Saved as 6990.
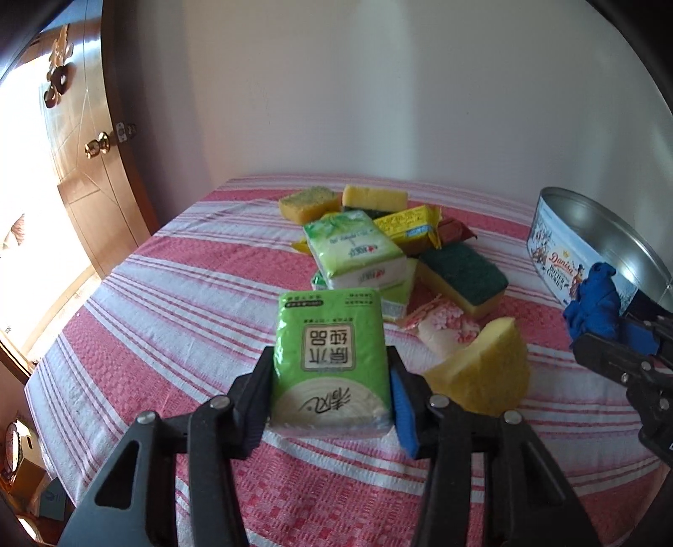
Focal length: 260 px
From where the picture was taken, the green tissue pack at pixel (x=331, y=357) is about 0.10 m away.
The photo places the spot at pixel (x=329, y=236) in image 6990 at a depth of 0.17 m.
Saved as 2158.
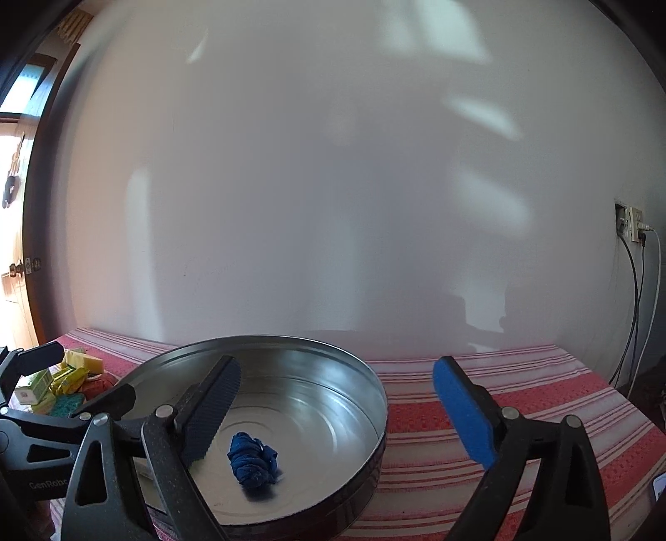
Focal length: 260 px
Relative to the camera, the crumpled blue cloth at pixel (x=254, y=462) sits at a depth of 0.15 m.
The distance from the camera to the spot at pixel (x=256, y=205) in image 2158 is 0.35 m.
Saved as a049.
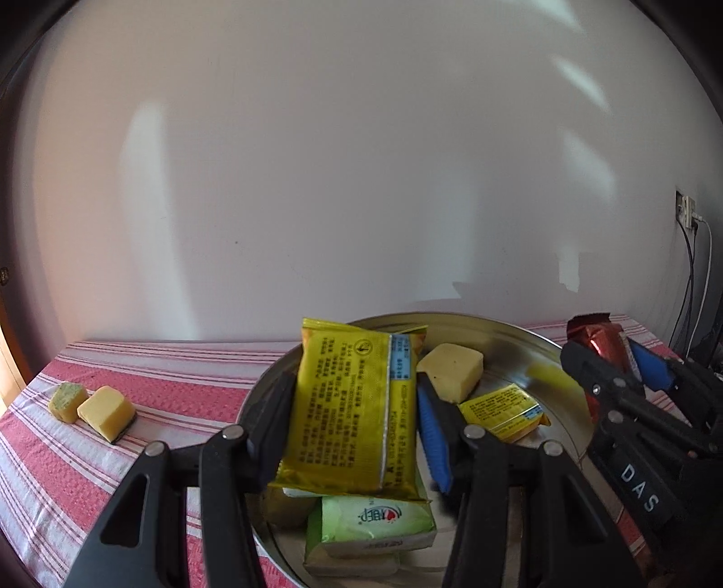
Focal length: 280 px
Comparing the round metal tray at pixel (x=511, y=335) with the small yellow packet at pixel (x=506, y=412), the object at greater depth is the round metal tray.
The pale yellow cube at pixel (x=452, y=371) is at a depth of 0.22 m.
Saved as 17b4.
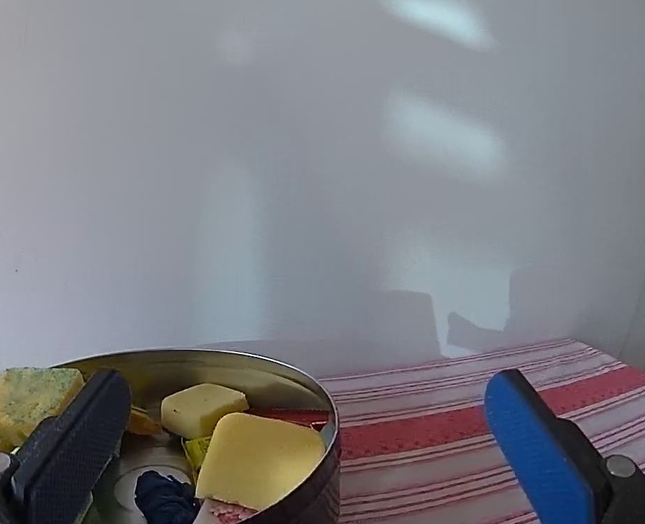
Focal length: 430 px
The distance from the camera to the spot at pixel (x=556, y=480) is 0.07 m.
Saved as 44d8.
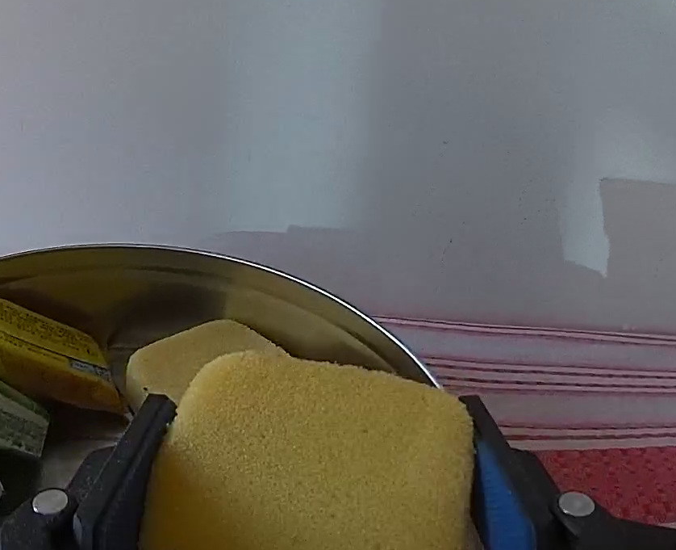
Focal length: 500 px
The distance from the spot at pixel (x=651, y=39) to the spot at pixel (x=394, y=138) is 0.19 m.
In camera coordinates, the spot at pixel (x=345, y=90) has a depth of 0.27 m.
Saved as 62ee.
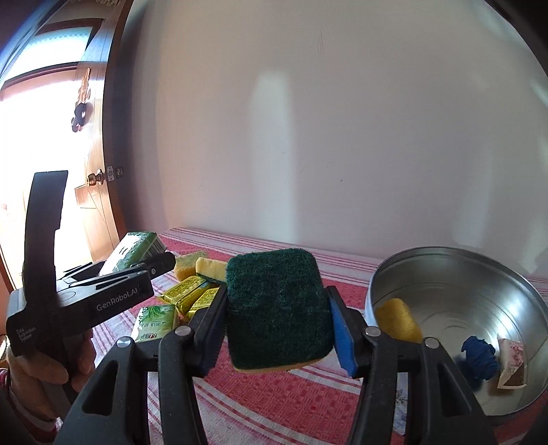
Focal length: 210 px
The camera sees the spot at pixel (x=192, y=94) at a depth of 0.44 m.
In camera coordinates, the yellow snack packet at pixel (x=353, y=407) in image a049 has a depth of 0.09 m.
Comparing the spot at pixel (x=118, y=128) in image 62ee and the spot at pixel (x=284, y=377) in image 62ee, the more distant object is the spot at pixel (x=118, y=128) in image 62ee.
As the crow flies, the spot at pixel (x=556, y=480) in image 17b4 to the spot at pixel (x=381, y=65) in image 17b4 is 0.45 m.
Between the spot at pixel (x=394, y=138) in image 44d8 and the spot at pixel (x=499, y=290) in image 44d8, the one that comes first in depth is the spot at pixel (x=394, y=138) in image 44d8.
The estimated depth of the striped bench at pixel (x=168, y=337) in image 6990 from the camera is 0.18 m.
